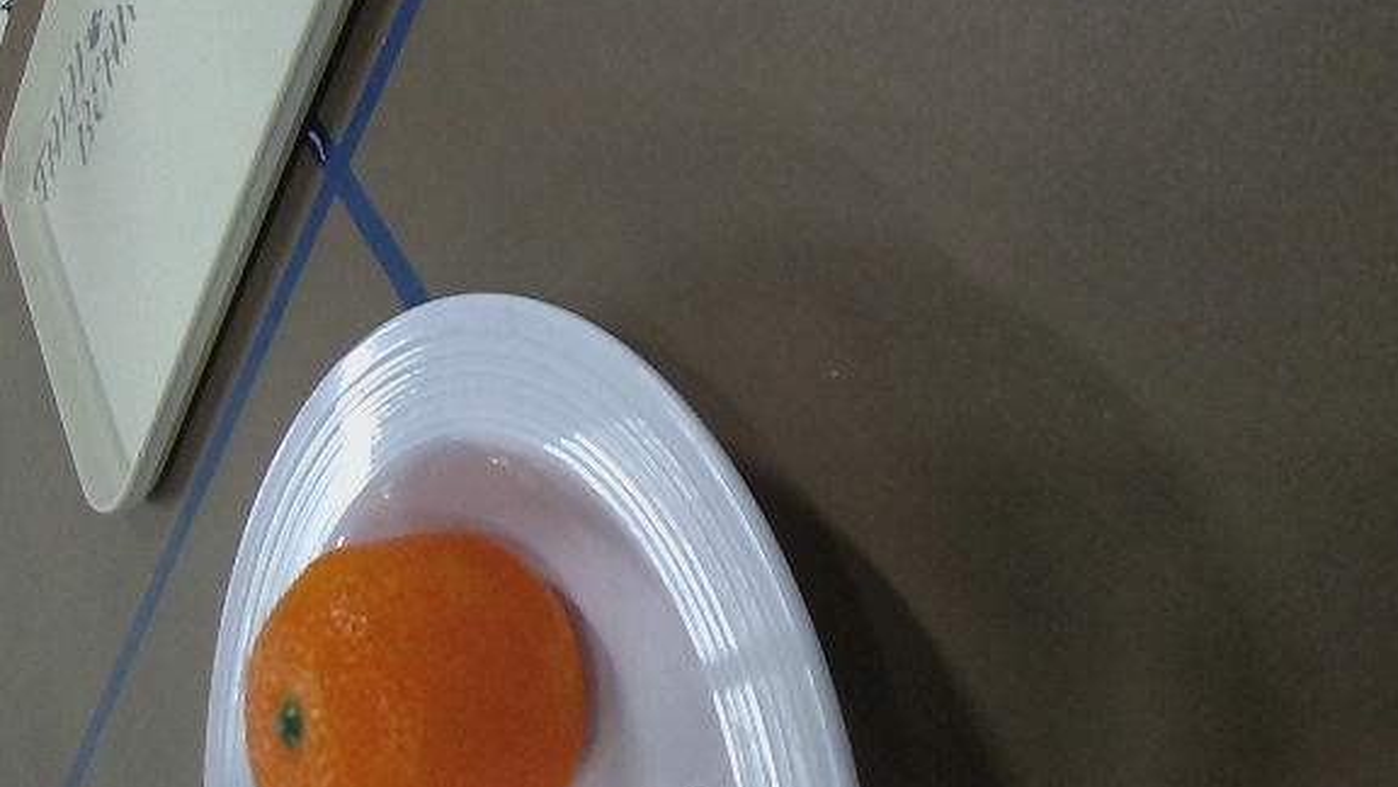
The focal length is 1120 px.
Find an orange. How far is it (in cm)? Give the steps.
Location: (418, 686)
Endpoints: (245, 734), (584, 670)
Size in pixels = √((584 − 245)² + (734 − 670)²) = 345 px
True size ≈ 6.2 cm
Depth = focal length × true size ÷ size in pixels = 1120 × 6.2 ÷ 345 = 20.1 cm
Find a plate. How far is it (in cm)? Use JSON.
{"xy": [489, 414], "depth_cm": 22.7}
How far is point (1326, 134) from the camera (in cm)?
15.7
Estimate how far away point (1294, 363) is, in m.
0.16
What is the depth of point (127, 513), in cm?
44.4
